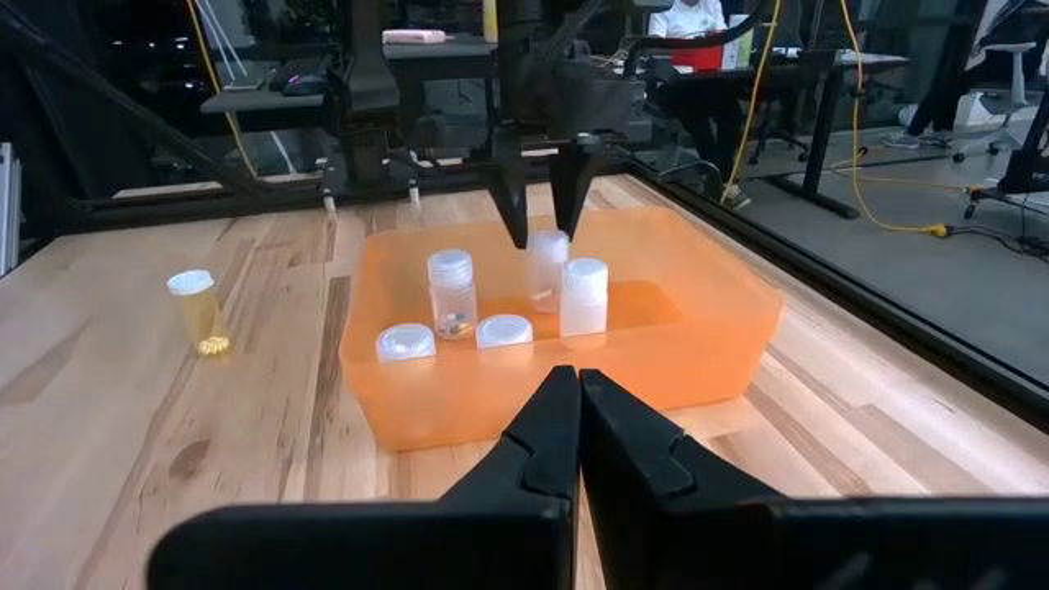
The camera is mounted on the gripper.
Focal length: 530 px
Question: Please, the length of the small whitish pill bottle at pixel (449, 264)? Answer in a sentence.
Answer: I'd say 6.7 centimetres.

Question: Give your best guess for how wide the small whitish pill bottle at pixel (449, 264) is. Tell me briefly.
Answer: roughly 3.0 centimetres

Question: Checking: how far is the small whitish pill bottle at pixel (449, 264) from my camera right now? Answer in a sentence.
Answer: I'd estimate 36.7 centimetres.

